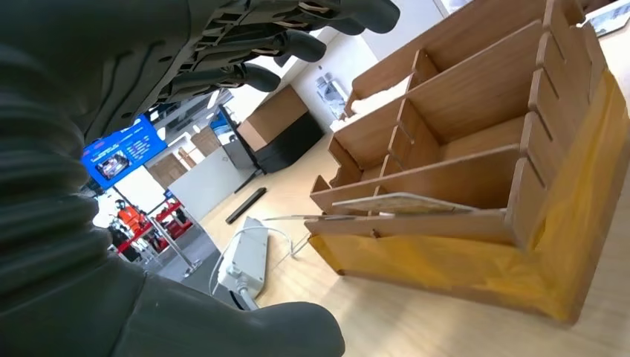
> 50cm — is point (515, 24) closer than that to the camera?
yes
